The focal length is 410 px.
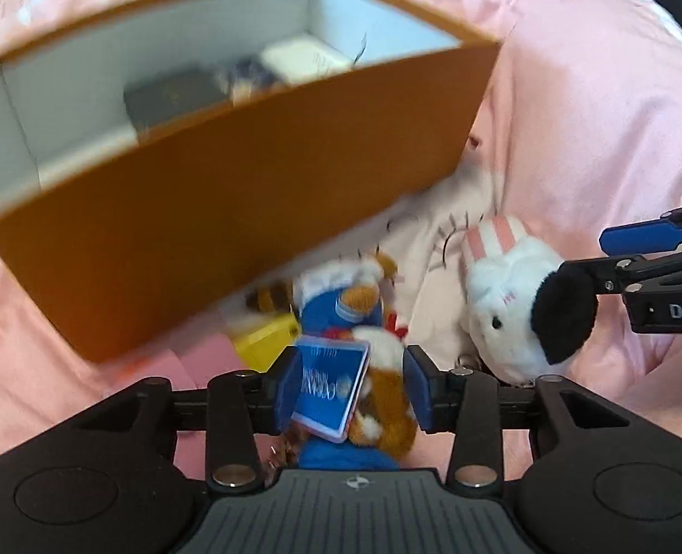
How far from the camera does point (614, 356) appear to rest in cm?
21.4

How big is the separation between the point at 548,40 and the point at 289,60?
0.23 m

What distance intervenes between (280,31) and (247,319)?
0.24m

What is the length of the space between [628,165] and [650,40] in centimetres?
13.2

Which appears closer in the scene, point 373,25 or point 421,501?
point 421,501

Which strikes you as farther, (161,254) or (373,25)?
(373,25)

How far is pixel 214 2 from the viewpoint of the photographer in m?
0.24

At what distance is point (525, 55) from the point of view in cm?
28.7

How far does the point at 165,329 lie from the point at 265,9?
0.809 feet

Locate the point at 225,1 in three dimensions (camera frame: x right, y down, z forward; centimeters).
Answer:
(-8.7, -19.9, 24.0)

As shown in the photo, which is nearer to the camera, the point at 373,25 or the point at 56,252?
the point at 56,252

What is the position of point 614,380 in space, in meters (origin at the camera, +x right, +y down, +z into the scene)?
(0.168, 0.067, 0.206)

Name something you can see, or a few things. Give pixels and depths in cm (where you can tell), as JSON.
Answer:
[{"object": "blue card box", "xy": [329, 387]}, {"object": "yellow box", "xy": [267, 343], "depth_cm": 19.3}]

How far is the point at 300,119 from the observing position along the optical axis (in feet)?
0.50

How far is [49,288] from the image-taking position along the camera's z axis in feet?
0.41

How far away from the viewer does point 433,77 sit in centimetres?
18.3

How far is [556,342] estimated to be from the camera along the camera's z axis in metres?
0.17

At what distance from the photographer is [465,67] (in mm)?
191
